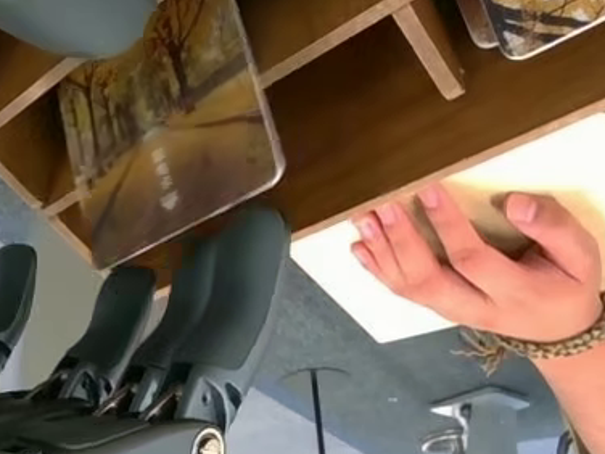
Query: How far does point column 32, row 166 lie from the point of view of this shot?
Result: 0.17 meters.
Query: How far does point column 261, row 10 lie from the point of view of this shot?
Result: 0.15 meters.
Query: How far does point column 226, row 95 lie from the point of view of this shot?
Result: 0.14 meters.
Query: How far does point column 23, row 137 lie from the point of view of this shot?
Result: 0.16 meters.
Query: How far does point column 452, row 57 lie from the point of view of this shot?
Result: 0.15 meters.
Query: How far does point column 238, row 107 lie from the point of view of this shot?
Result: 0.14 meters.
